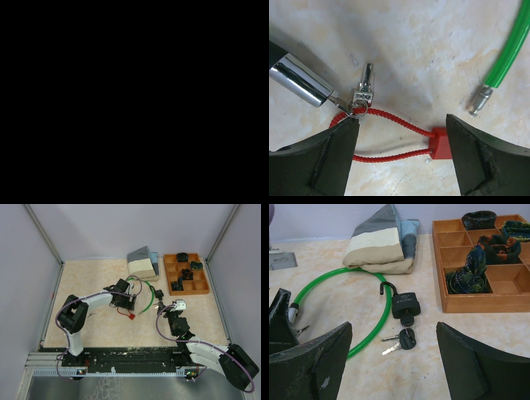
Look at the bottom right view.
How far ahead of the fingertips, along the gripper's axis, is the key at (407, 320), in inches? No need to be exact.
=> To be level with the key at (407, 320), the gripper must still advance 4 inches.
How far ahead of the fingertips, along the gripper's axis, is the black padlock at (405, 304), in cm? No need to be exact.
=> Depth-wise, along the approach, the black padlock at (405, 304) lies in front of the fingers by 12 centimetres.
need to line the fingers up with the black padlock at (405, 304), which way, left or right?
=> Horizontally, the black padlock at (405, 304) is offset from the gripper to the right.
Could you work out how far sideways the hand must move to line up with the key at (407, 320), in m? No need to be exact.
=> The lateral shift required before the jaws line up with the key at (407, 320) is 0.02 metres right.
